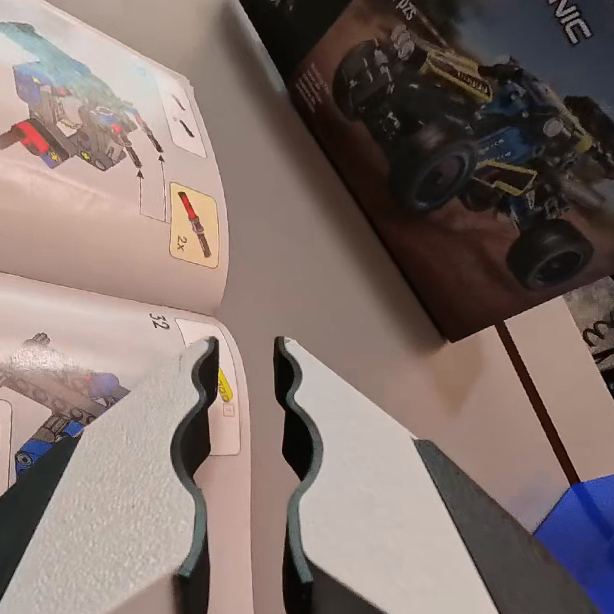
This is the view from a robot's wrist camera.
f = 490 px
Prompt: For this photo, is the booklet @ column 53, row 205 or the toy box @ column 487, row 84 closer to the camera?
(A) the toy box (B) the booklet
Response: (B)

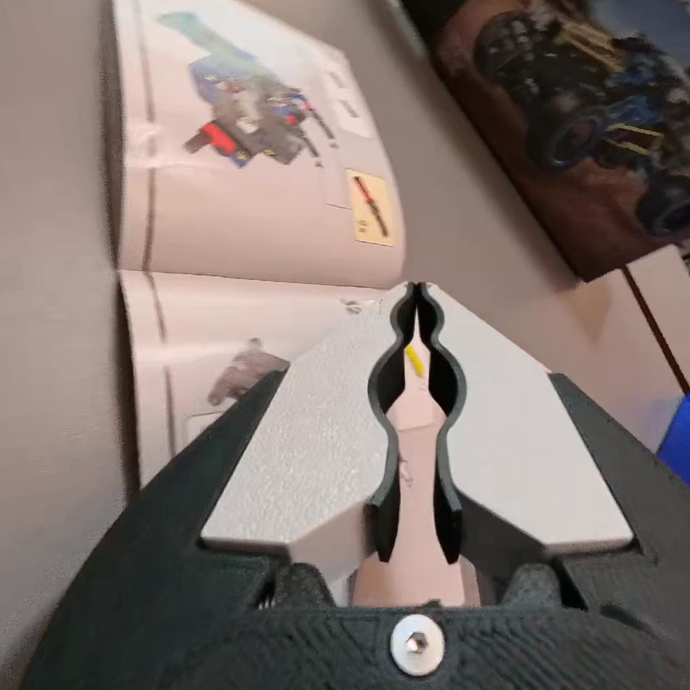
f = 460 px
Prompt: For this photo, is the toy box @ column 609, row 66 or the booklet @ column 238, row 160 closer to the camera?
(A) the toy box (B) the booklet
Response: (B)

